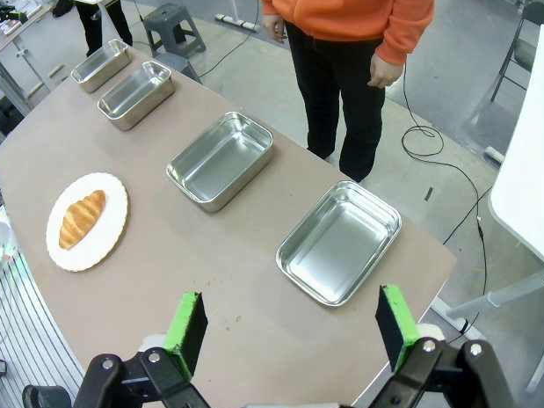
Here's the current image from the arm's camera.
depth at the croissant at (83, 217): 22.1 inches.
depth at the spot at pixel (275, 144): 24.4 inches.
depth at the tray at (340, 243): 20.3 inches.
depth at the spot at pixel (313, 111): 50.7 inches.
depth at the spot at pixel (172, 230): 22.1 inches.
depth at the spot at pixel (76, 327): 19.4 inches.
